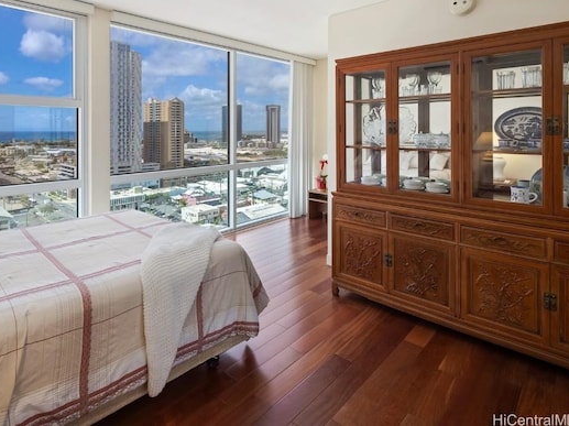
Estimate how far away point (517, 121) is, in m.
2.293
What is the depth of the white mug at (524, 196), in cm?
224.4
